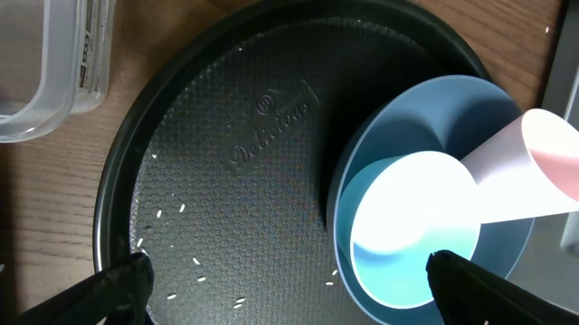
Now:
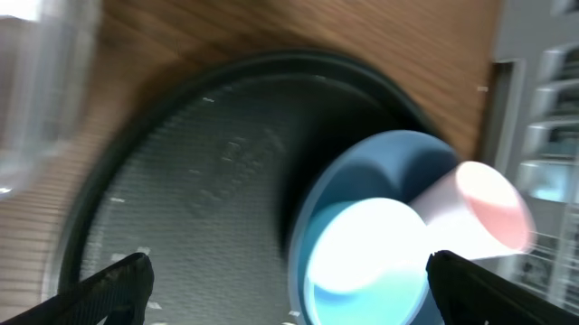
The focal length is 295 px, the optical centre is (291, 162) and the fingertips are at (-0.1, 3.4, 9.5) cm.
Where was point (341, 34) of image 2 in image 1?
out of view
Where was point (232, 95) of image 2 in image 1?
[264, 43]
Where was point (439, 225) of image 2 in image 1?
[495, 181]
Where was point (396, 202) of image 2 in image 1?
[446, 156]
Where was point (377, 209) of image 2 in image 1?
[425, 164]
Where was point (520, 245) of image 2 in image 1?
out of view
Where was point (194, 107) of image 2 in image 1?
[224, 58]
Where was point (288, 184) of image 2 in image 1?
[325, 140]
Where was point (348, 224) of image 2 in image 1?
[391, 181]
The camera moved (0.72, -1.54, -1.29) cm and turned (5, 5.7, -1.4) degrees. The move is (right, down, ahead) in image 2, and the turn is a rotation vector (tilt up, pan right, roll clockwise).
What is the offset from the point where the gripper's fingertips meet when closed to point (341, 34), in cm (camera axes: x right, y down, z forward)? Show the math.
Same point in image 1: out of view, so can't triangulate
Estimated depth ≈ 26.2 cm
Right of the camera = (x − centre x) × depth / focal length = (341 − 291) × 26.2 / 295 = 4.4 cm
Down from the camera = (y − centre y) × depth / focal length = (34 − 162) × 26.2 / 295 = -11.4 cm
From the fingertips = (right, down, depth) − fingertips = (4.4, -11.4, 26.2) − (-0.1, 3.4, 9.5) = (4.5, -14.8, 16.7) cm
Between the fingers? no
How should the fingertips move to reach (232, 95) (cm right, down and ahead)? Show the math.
Same point in image 1: (264, 43)
Lens distortion: small
Corrected for the turn = (264, 43) rotated by (-5, -5.7, 1.4) degrees = (238, 70)
Disparity in y = 70 − 95 = -25 px
Pixels from centre = 70 − 162 = -92 px
Depth = (focal length × move down − pixels from centre × move ahead) / disparity = (295 × (-1.54) − (-92) × (-1.29)) / (-25) = (-454.3 − 118.68) / (-25) = -572.98 / (-25) = 22.9 cm
Right of the camera = (x − centre x) × depth / focal length = (232 − 291) × 22.9 / 295 = -4.6 cm
Down from the camera = (y − centre y) × depth / focal length = (95 − 162) × 22.9 / 295 = -5.2 cm
From the fingertips = (right, down, depth) − fingertips = (-4.6, -5.2, 22.9) − (-0.1, 3.4, 9.5) = (-4.5, -8.6, 13.4) cm
Between the fingers? no
